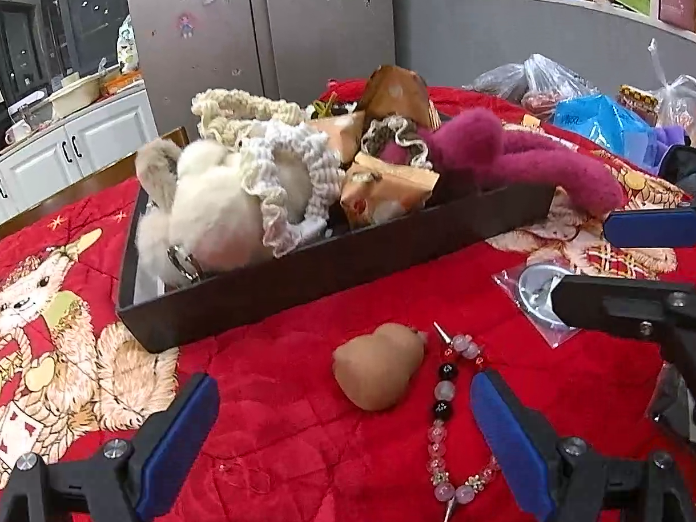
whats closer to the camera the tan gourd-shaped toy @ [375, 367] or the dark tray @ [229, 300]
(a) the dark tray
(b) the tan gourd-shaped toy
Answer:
(b) the tan gourd-shaped toy
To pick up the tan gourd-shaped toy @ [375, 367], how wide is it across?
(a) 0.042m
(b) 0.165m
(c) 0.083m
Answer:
(a) 0.042m
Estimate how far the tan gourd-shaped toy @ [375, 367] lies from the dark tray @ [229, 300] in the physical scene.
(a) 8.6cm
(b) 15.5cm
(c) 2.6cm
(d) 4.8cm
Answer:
(a) 8.6cm
